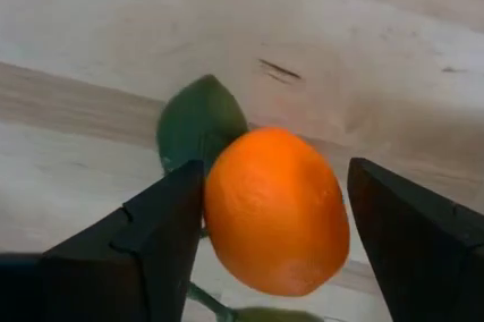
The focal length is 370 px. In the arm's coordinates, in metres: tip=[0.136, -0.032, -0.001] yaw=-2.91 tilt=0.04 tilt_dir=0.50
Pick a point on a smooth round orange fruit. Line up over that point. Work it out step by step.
Smooth round orange fruit: pixel (276, 218)
Going straight down, the gripper lands at: (285, 178)
Offset right in the picture ≈ -0.004 m
Offset up in the picture ≈ 0.002 m
Picture right, in the arm's axes = (cos(yaw), sin(yaw)) = (cos(-2.91), sin(-2.91)) = (-0.973, -0.230)
Picture up, in the arm's axes = (-sin(yaw), cos(yaw)) = (0.230, -0.973)
Move = offset right × picture right + offset up × picture up = -0.004 × (-0.973, -0.230) + 0.002 × (0.230, -0.973) = (0.004, -0.001) m
New position = tip + move = (0.136, -0.032) + (0.004, -0.001) = (0.140, -0.033) m
Distance to move = √(0.004² + (-0.001)²) = 0.004 m
Lined up already (within 0.02 m)? 0.004 < 0.02, so yes
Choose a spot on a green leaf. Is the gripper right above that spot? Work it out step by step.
Green leaf: pixel (202, 123)
Going straight down, the gripper lands at: (285, 178)
Offset right in the picture ≈ -0.025 m
Offset up in the picture ≈ 0.014 m
Picture right, in the arm's axes = (cos(yaw), sin(yaw)) = (cos(-2.91), sin(-2.91)) = (-0.973, -0.230)
Picture up, in the arm's axes = (-sin(yaw), cos(yaw)) = (0.230, -0.973)
Move = offset right × picture right + offset up × picture up = -0.025 × (-0.973, -0.230) + 0.014 × (0.230, -0.973) = (0.028, -0.008) m
New position = tip + move = (0.136, -0.032) + (0.028, -0.008) = (0.164, -0.040) m
Distance to move = √(0.028² + (-0.008)²) = 0.029 m
Lined up (within 0.02 m)? 0.029 ≥ 0.02, so no
